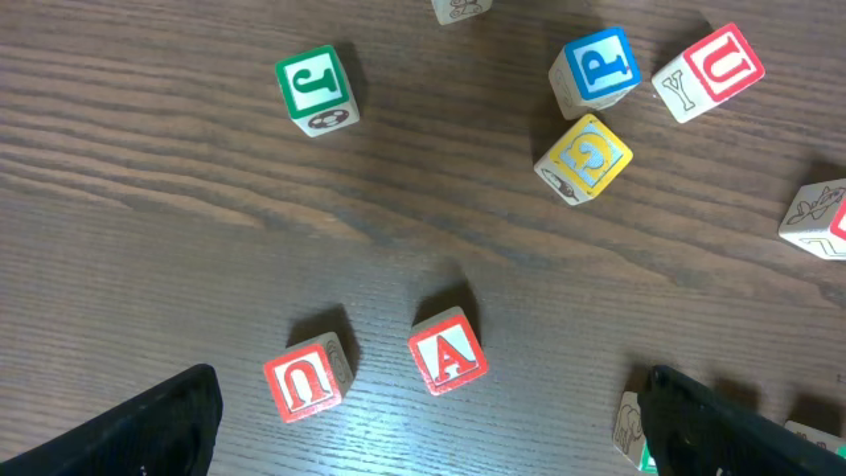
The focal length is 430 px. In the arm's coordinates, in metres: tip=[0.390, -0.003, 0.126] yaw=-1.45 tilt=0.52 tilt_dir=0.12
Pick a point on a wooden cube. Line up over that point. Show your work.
Wooden cube: pixel (588, 158)
Where the gripper would land: (423, 324)
Gap right in the image ≈ 0.077 m
Gap up in the image ≈ 0.078 m
Image right, in the arm's axes = (cos(yaw), sin(yaw)) = (cos(-1.45), sin(-1.45)) = (0.121, -0.993)
Image up, in the arm's axes = (-sin(yaw), cos(yaw)) = (0.993, 0.121)
Move = gap right × image right + gap up × image up = 0.077 × (0.121, -0.993) + 0.078 × (0.993, 0.121) = (0.087, -0.067) m
New position = tip + move = (0.390, -0.003) + (0.087, -0.067) = (0.477, -0.070) m
Distance to move = √(0.087² + (-0.067)²) = 0.110 m
Already lined up (within 0.02 m)? 0.110 ≥ 0.02, so no
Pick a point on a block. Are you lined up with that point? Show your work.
Block: pixel (718, 66)
Where the gripper would land: (423, 324)
Gap right in the image ≈ 0.140 m
Gap up in the image ≈ 0.122 m
Image right, in the arm's axes = (cos(yaw), sin(yaw)) = (cos(-1.45), sin(-1.45)) = (0.121, -0.993)
Image up, in the arm's axes = (-sin(yaw), cos(yaw)) = (0.993, 0.121)
Move = gap right × image right + gap up × image up = 0.140 × (0.121, -0.993) + 0.122 × (0.993, 0.121) = (0.138, -0.124) m
New position = tip + move = (0.390, -0.003) + (0.138, -0.124) = (0.528, -0.127) m
Distance to move = √(0.138² + (-0.124)²) = 0.186 m
Lined up (within 0.02 m)? 0.186 ≥ 0.02, so no
